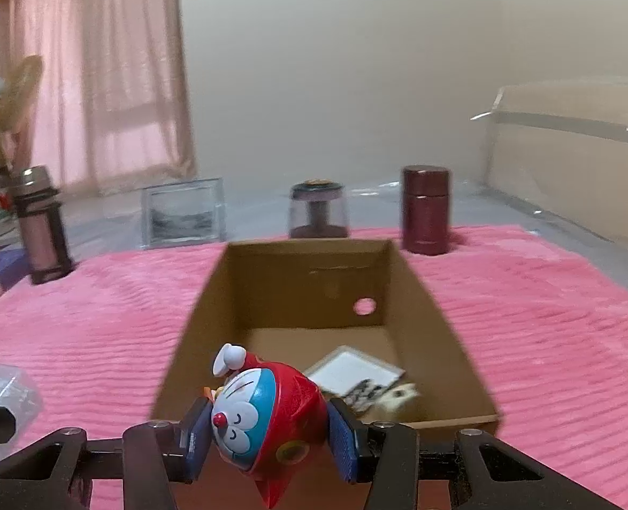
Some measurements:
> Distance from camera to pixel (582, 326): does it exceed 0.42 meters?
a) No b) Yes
b)
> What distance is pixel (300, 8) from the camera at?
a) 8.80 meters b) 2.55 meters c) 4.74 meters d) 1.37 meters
d)
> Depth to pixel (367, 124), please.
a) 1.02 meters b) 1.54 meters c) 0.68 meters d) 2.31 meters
b)
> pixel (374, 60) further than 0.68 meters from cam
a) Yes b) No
a)
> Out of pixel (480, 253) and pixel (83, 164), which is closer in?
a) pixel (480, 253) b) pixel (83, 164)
a)
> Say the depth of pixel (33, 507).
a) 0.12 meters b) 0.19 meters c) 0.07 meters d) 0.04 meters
d)
